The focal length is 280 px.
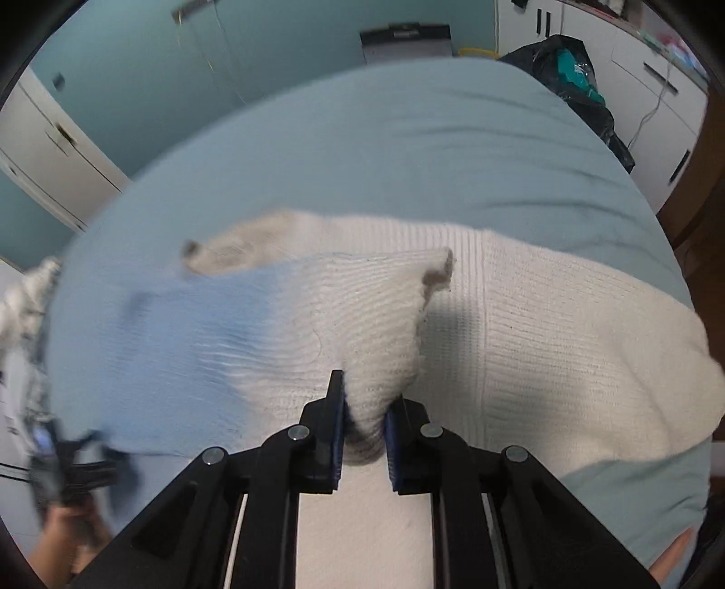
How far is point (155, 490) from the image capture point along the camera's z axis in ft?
0.83

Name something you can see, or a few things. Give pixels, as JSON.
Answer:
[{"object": "knit sweater", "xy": [566, 335]}, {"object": "light blue bed sheet", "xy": [408, 150]}]
